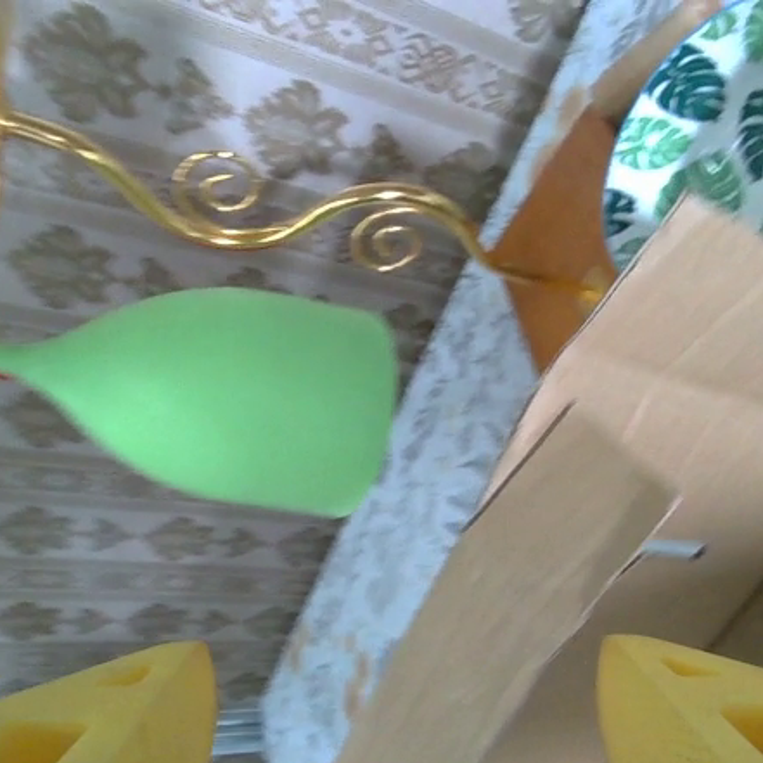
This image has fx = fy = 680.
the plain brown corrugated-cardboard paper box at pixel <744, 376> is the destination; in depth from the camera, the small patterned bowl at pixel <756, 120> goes closer
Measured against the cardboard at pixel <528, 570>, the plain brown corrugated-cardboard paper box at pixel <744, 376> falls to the right in the image.
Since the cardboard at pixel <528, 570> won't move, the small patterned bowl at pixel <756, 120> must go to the left in the image to meet it.
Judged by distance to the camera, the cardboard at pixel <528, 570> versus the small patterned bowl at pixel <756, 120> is closer.
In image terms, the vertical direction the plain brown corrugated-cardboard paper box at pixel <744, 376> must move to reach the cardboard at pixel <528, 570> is down.
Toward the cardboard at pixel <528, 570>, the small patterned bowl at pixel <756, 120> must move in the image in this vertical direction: down.
